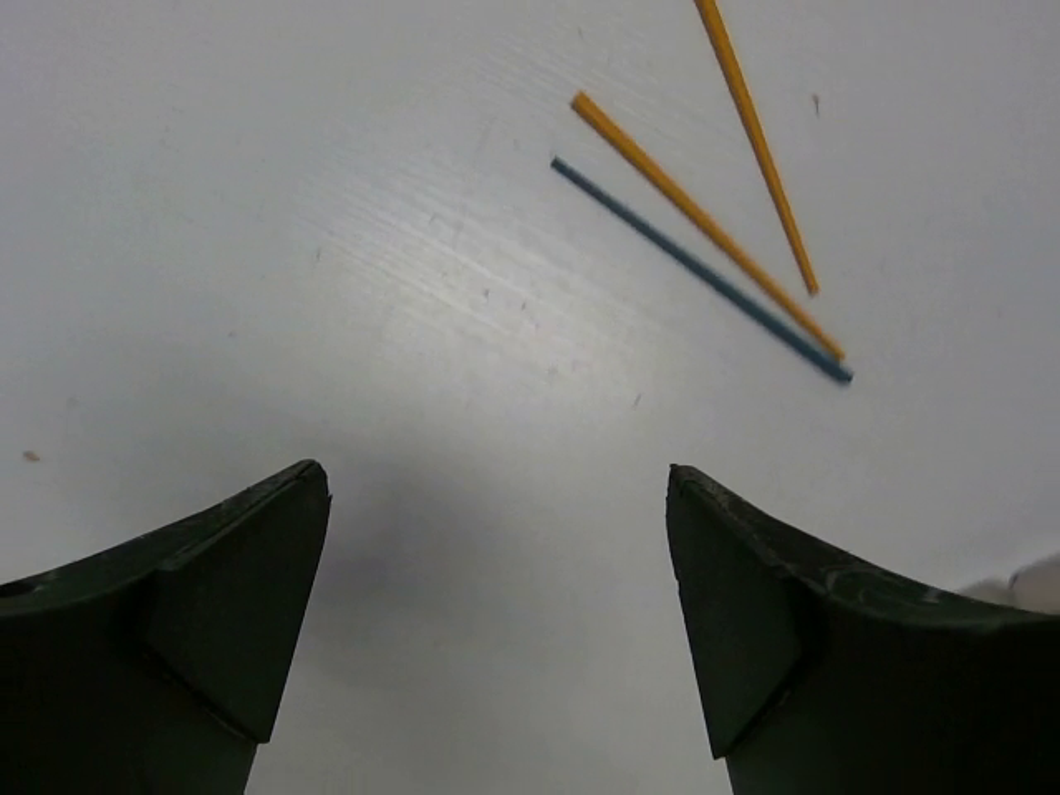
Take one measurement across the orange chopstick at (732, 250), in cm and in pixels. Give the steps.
Actual size ≈ 18.7 cm
Endpoints: (574, 97), (842, 356)
Size in the image = √((842 − 574)² + (356 − 97)²) = 373 px
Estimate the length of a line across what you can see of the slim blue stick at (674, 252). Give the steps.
Actual size ≈ 18.7 cm
Endpoints: (552, 163), (849, 380)
Size in the image = √((849 − 552)² + (380 − 163)²) = 368 px
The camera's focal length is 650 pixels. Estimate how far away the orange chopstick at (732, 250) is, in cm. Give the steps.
Distance = focal length × actual size / size in the image = 650 × 18.7 / 373 = 32.6 cm
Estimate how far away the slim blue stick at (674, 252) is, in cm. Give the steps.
Distance = focal length × actual size / size in the image = 650 × 18.7 / 368 = 33.0 cm
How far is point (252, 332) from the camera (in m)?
0.29
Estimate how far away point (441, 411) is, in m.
0.31
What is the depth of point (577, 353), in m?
0.31
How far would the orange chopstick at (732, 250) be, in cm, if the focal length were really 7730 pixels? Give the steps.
Distance = focal length × actual size / size in the image = 7730 × 18.7 / 373 = 387.5 cm
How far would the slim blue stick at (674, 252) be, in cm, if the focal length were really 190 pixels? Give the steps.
Distance = focal length × actual size / size in the image = 190 × 18.7 / 368 = 9.7 cm
